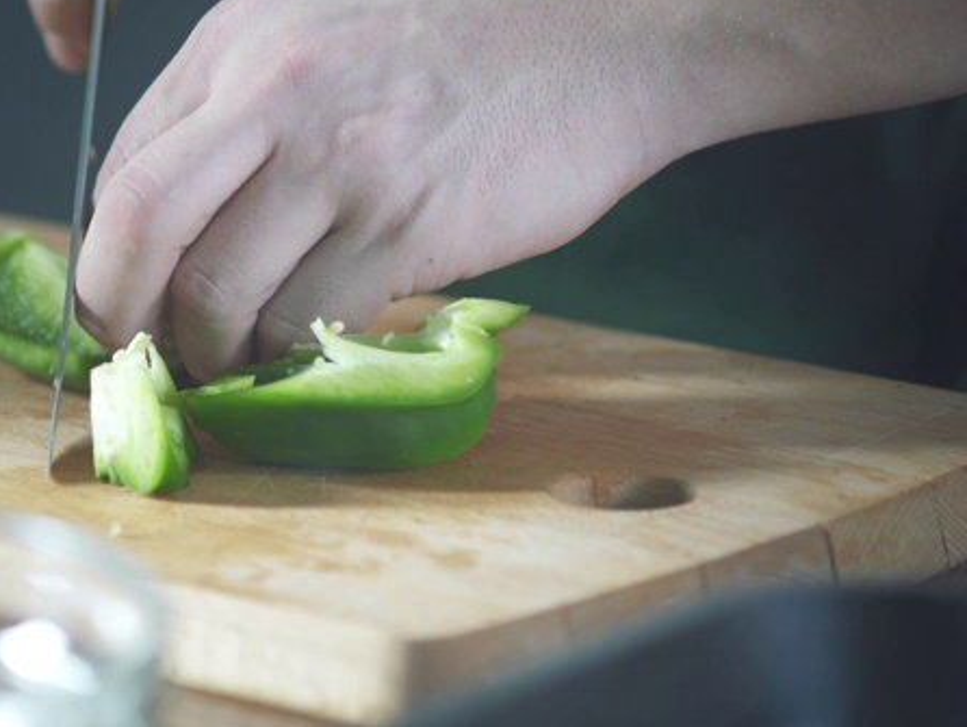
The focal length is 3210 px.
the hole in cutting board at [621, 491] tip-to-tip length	3.2 centimetres.
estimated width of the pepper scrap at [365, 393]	3.2 centimetres.
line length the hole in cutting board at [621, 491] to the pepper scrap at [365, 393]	6.1 centimetres.
